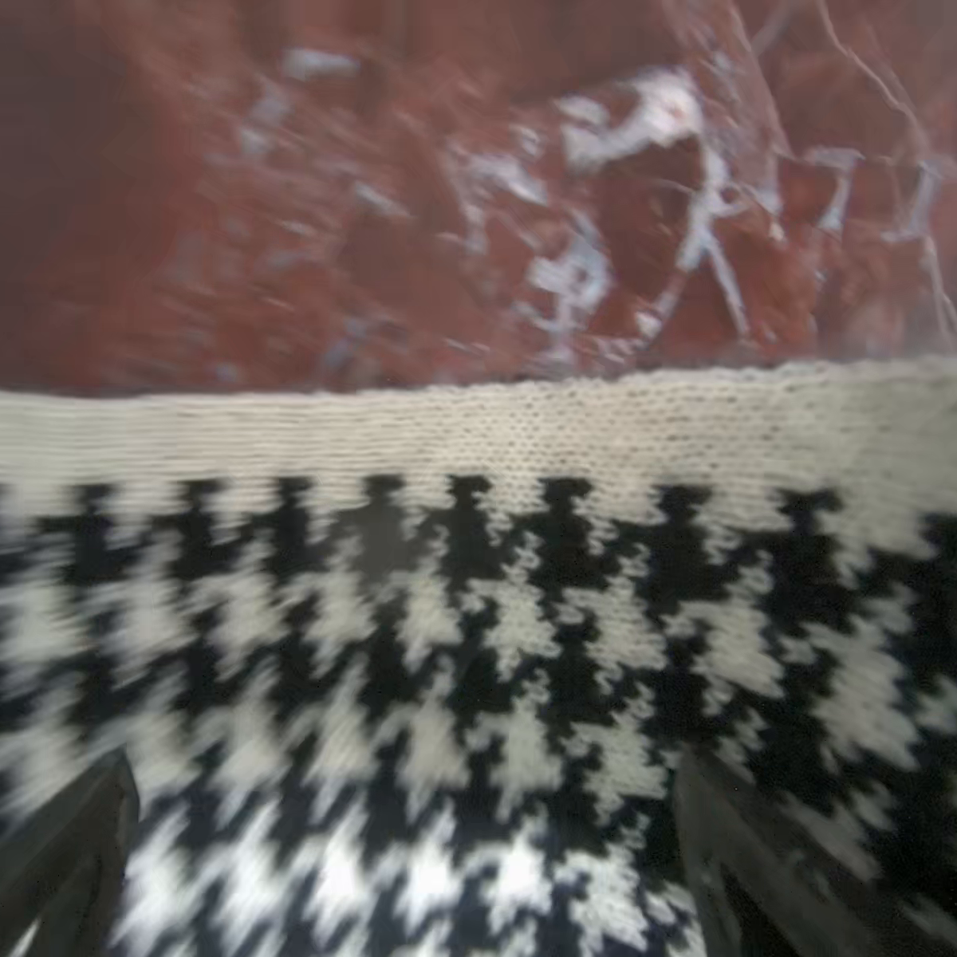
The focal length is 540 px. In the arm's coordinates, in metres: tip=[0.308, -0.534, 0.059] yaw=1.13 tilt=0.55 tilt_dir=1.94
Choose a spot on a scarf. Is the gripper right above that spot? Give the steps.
Scarf: pixel (471, 663)
Going straight down, the gripper lands at: (338, 679)
Error right in the picture ~ 0.024 m
Error up in the picture ~ 0.009 m
Picture right, in the arm's axes = (cos(yaw), sin(yaw)) = (cos(1.13), sin(1.13)) = (0.427, 0.904)
Picture up, in the arm's axes = (-sin(yaw), cos(yaw)) = (-0.904, 0.427)
Move = error right * picture right + error up * picture up = 0.024 * (0.427, 0.904) + 0.009 * (-0.904, 0.427) = (0.002, 0.026) m
Goal = tip + move = (0.308, -0.534) + (0.002, 0.026) = (0.310, -0.508) m
Distance to move = sqrt(0.002**2 + 0.026**2) = 0.026 m
Lined up (within 0.02 m)? 0.026 >= 0.02, so no
